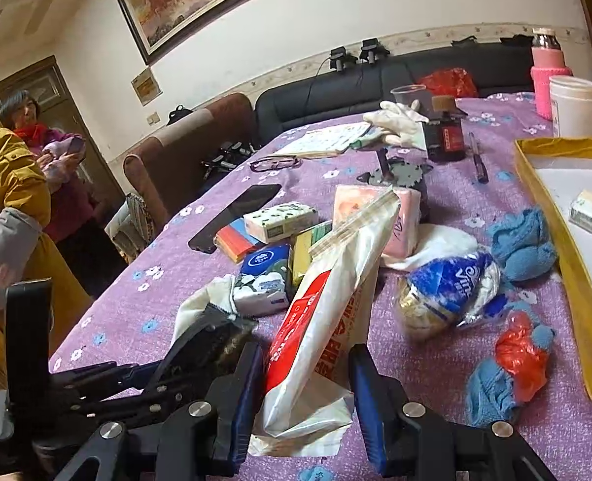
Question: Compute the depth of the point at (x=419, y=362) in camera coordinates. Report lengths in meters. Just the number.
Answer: 0.172

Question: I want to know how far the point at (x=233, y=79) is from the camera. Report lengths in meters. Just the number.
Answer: 1.936

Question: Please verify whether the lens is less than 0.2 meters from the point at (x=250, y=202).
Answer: nope

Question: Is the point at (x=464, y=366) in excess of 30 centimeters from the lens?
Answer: nope

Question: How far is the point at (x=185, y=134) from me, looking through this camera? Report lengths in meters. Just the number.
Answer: 1.514

